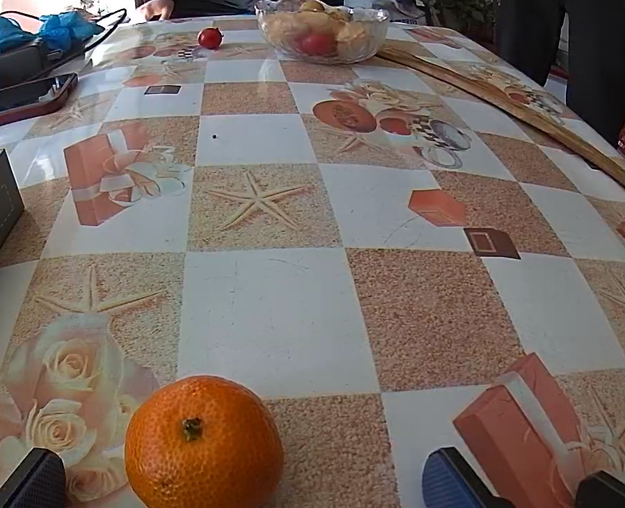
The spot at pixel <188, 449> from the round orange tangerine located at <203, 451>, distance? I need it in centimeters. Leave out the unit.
0.3
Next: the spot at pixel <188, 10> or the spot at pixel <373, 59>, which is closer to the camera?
spot at pixel <373, 59>
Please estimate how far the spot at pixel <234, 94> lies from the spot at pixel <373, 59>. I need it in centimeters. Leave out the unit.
18.0
